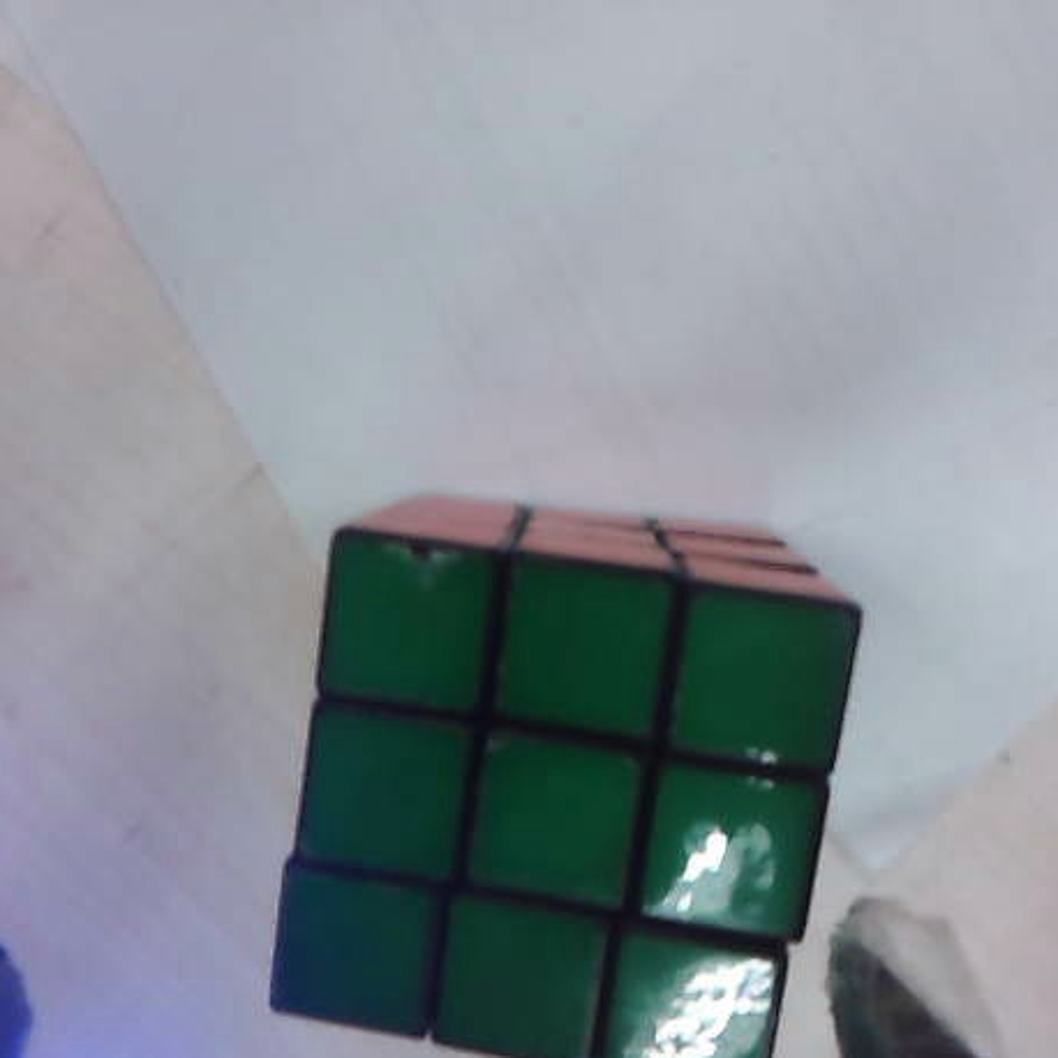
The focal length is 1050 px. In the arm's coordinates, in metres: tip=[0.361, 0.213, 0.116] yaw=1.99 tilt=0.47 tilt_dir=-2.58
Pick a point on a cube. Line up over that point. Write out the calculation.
Cube: pixel (569, 821)
Going straight down, the gripper lands at: (464, 859)
Error right in the picture ≈ 0.012 m
Error up in the picture ≈ 0.005 m
Picture right, in the arm's axes = (cos(yaw), sin(yaw)) = (cos(1.99), sin(1.99)) = (-0.407, 0.913)
Picture up, in the arm's axes = (-sin(yaw), cos(yaw)) = (-0.913, -0.407)
Move = error right · picture right + error up · picture up = 0.012 · (-0.407, 0.913) + 0.005 · (-0.913, -0.407) = (-0.009, 0.009) m
Goal = tip + move = (0.361, 0.213) + (-0.009, 0.009) = (0.352, 0.222) m
Length of the move = √((-0.009)² + 0.009²) = 0.013 m
Lined up to begin with (within 0.02 m)? 0.013 < 0.02, so yes
